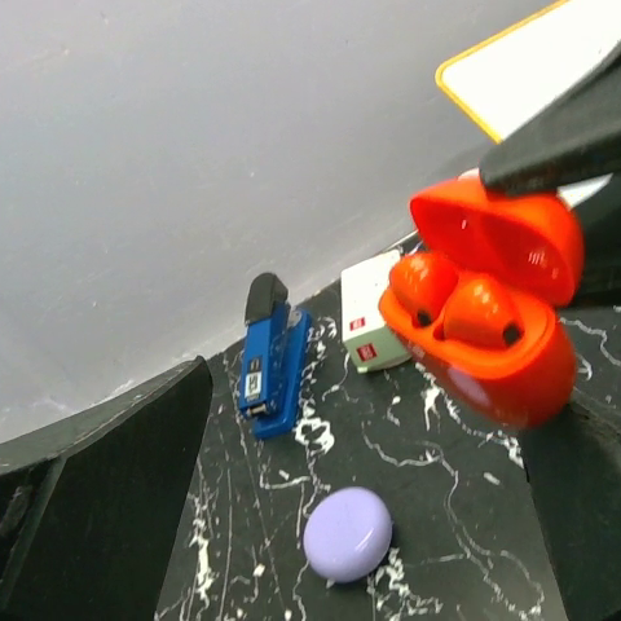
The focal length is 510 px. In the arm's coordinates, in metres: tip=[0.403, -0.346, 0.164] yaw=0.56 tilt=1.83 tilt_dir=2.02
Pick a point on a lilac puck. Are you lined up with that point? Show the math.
Lilac puck: at (346, 537)
Spot straight below the gripper: (484, 612)
Gap right in the picture ≈ -0.060 m
Gap up in the picture ≈ 0.039 m
Picture right, in the arm's axes = (cos(yaw), sin(yaw)) = (cos(0.56), sin(0.56)) = (0.847, 0.531)
Picture up, in the arm's axes = (-sin(yaw), cos(yaw)) = (-0.531, 0.847)
Move = gap right × picture right + gap up × picture up = -0.060 × (0.847, 0.531) + 0.039 × (-0.531, 0.847) = (-0.072, 0.001) m
Target = tip + move = (0.403, -0.346) + (-0.072, 0.001) = (0.331, -0.345) m
Distance to move = √((-0.072)² + 0.001²) = 0.072 m
Lined up (within 0.02 m)? 0.072 ≥ 0.02, so no
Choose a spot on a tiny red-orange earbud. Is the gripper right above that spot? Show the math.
Tiny red-orange earbud: at (423, 277)
Spot straight below the gripper: (484, 612)
Gap right in the picture ≈ 0.029 m, ignoring height (the point only appears left of the landing spot because of the viewpoint)
Gap up in the picture ≈ -0.017 m, ignoring height (the point only appears above the landing spot because of the viewpoint)
Picture right, in the arm's axes = (cos(yaw), sin(yaw)) = (cos(0.56), sin(0.56)) = (0.847, 0.531)
Picture up, in the arm's axes = (-sin(yaw), cos(yaw)) = (-0.531, 0.847)
Move = gap right × picture right + gap up × picture up = 0.029 × (0.847, 0.531) + (-0.017) × (-0.531, 0.847) = (0.034, 0.001) m
Target = tip + move = (0.403, -0.346) + (0.034, 0.001) = (0.437, -0.345) m
Distance to move = √(0.034² + 0.001²) = 0.034 m
Lined up (within 0.02 m)? 0.034 ≥ 0.02, so no
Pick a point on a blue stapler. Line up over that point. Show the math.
Blue stapler: at (277, 326)
Spot straight below the gripper: (484, 612)
Gap right in the picture ≈ -0.121 m
Gap up in the picture ≈ 0.232 m
Picture right, in the arm's axes = (cos(yaw), sin(yaw)) = (cos(0.56), sin(0.56)) = (0.847, 0.531)
Picture up, in the arm's axes = (-sin(yaw), cos(yaw)) = (-0.531, 0.847)
Move = gap right × picture right + gap up × picture up = -0.121 × (0.847, 0.531) + 0.232 × (-0.531, 0.847) = (-0.226, 0.132) m
Target = tip + move = (0.403, -0.346) + (-0.226, 0.132) = (0.177, -0.214) m
Distance to move = √((-0.226)² + 0.132²) = 0.262 m
Already lined up (within 0.02 m)? 0.262 ≥ 0.02, so no
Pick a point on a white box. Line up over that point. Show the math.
White box: at (375, 349)
Spot straight below the gripper: (484, 612)
Gap right in the picture ≈ -0.041 m
Gap up in the picture ≈ 0.180 m
Picture right, in the arm's axes = (cos(yaw), sin(yaw)) = (cos(0.56), sin(0.56)) = (0.847, 0.531)
Picture up, in the arm's axes = (-sin(yaw), cos(yaw)) = (-0.531, 0.847)
Move = gap right × picture right + gap up × picture up = -0.041 × (0.847, 0.531) + 0.180 × (-0.531, 0.847) = (-0.130, 0.131) m
Target = tip + move = (0.403, -0.346) + (-0.130, 0.131) = (0.273, -0.215) m
Distance to move = √((-0.130)² + 0.131²) = 0.185 m
Already lined up (within 0.02 m)? 0.185 ≥ 0.02, so no
